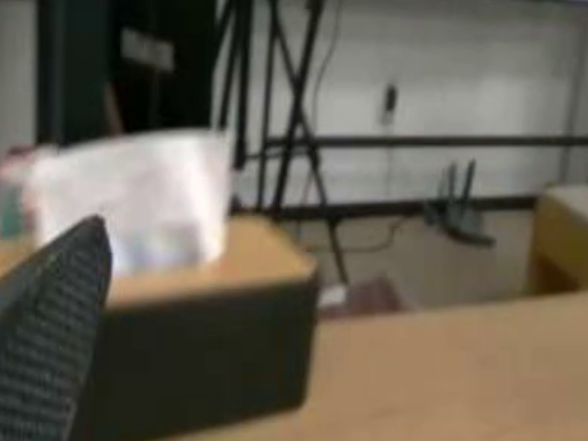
Q: What's the z-distance of the point at (x=464, y=34) from the camera? Measure in meters.
A: The distance from the camera to the point at (x=464, y=34) is 2.95 meters.
Q: Guess how far the point at (x=461, y=397) is from the lens. Measure in meters.
A: The distance between the lens and the point at (x=461, y=397) is 0.56 meters.
Q: What is the Euclidean distance between the point at (x=483, y=382) and the point at (x=224, y=355)? Measure in meters.
A: The actual distance between the point at (x=483, y=382) and the point at (x=224, y=355) is close to 0.22 meters.
Q: Depth estimate for the point at (x=585, y=50), please. Measure in meters.
A: Relative to the camera, the point at (x=585, y=50) sits at a depth of 3.22 meters.
Q: Please report the distance between the lens and the point at (x=401, y=130). Measure in meters.
A: The depth of the point at (x=401, y=130) is 2.97 meters.
